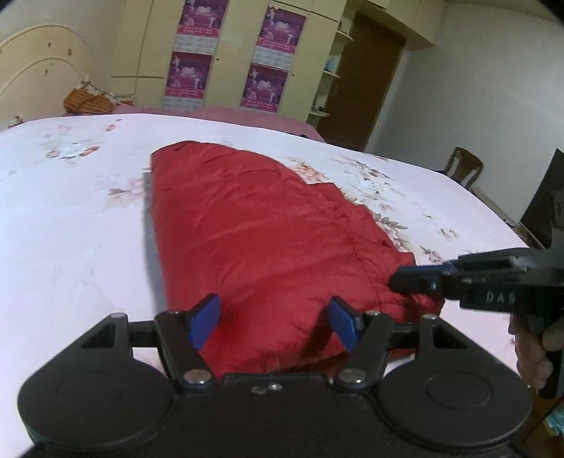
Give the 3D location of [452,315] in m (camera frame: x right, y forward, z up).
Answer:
(0.244, 0.302, -0.105)

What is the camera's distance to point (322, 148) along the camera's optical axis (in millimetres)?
733

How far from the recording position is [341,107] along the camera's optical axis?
116.77 inches

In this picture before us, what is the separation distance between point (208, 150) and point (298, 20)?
2.566 m

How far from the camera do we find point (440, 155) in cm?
236.3

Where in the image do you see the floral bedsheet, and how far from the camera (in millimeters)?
(71, 226), 237 millimeters

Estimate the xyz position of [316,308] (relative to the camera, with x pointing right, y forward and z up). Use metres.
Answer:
(0.024, 0.162, -0.043)

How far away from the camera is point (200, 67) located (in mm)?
2027

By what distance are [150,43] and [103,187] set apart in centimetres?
243.1

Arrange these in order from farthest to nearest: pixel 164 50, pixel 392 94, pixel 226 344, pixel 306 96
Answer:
pixel 392 94, pixel 306 96, pixel 164 50, pixel 226 344

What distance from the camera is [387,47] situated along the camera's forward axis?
2.504 meters

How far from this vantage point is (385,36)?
2407mm

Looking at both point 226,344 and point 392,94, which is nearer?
point 226,344

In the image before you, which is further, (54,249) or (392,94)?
(392,94)

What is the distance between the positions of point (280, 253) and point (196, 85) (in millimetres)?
2584

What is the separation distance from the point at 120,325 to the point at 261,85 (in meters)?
2.718

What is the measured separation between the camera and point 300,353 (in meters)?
0.149

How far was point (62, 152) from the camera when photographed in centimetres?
35.8
